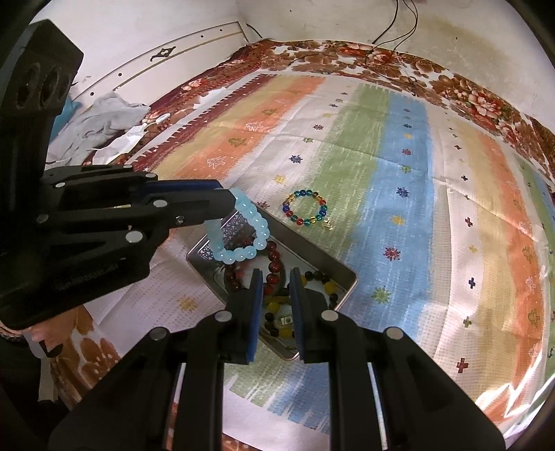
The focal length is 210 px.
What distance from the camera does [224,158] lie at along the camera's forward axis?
379 mm

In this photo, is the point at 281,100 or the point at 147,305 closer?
the point at 147,305

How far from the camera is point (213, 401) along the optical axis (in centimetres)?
4.0

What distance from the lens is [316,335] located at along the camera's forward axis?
7.1cm

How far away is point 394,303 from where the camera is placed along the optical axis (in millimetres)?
200

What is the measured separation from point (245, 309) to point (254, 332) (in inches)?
0.49

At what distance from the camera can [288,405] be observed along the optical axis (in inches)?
6.19

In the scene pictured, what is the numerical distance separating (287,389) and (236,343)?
0.16 metres

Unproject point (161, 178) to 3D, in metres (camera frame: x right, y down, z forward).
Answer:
(-0.225, -0.089, 0.364)

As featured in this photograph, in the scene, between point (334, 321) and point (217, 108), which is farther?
point (217, 108)

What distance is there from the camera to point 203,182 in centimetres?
12.8

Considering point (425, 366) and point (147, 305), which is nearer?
point (425, 366)

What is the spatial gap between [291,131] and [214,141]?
16.5 cm

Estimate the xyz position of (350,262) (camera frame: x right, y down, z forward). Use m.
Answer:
(0.088, 0.046, 0.243)

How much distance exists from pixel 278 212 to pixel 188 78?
946mm

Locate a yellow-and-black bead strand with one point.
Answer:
(330, 287)

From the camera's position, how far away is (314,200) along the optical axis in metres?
0.31

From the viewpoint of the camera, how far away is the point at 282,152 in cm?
37.4
